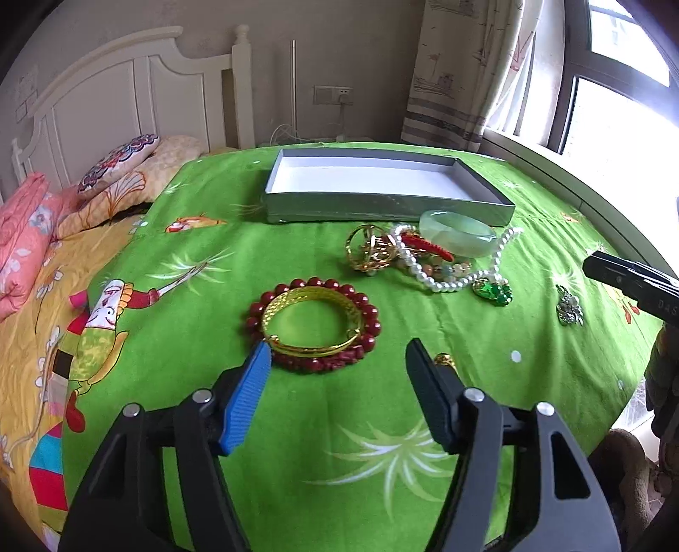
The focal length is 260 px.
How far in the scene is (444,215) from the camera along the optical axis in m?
0.248

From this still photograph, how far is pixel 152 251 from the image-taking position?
0.221 metres

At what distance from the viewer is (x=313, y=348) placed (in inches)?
6.02

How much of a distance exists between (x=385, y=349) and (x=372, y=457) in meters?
0.070

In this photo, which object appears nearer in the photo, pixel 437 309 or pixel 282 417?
pixel 282 417

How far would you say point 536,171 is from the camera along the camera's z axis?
0.492 m

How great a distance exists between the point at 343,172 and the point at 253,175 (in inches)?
5.29

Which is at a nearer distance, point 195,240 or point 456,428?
point 456,428

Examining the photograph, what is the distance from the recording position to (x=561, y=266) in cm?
23.9

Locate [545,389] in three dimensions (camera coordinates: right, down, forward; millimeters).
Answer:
(152, 81, 134)

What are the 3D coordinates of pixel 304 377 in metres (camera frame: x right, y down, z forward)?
(-0.020, 0.058, 0.147)

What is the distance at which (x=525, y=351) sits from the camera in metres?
0.159

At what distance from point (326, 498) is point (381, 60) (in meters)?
1.320

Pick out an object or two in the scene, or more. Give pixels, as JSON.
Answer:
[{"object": "red bead bracelet", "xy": [314, 324]}]

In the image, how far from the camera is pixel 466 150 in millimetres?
668

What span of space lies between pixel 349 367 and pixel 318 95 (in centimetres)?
114.4

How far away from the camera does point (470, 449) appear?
0.166 ft

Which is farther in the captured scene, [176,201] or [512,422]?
[176,201]
